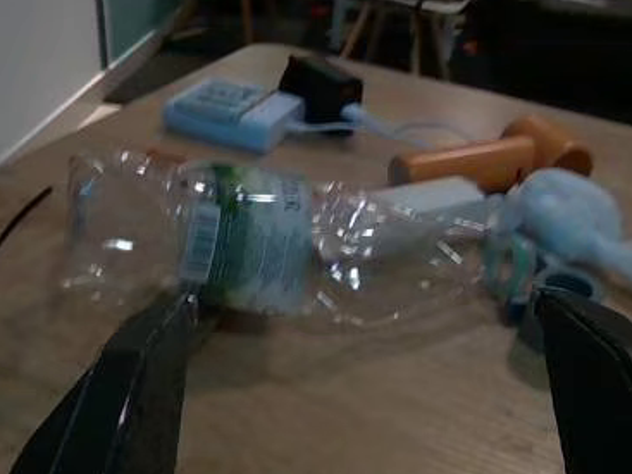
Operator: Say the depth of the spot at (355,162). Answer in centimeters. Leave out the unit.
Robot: 44.5
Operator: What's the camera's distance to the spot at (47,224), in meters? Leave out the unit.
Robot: 0.358
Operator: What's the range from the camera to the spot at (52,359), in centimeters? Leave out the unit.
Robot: 27.8
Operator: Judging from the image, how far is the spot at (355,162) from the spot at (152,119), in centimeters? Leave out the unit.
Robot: 14.8
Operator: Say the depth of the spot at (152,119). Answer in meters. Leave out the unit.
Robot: 0.483
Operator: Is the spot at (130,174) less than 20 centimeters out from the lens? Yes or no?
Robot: no
